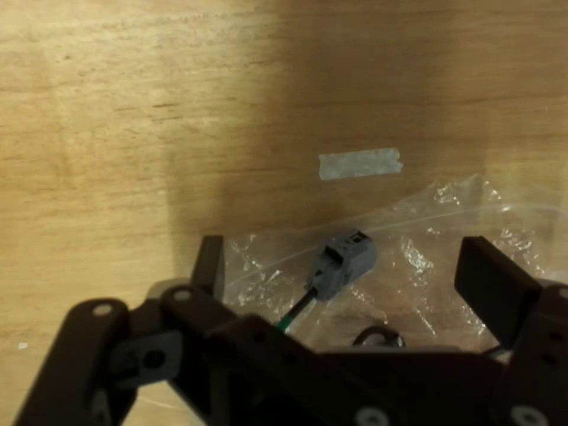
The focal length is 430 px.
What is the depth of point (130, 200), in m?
0.219
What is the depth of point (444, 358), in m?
0.094
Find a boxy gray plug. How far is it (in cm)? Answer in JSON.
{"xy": [348, 256], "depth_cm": 20.8}
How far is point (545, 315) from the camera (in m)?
0.100
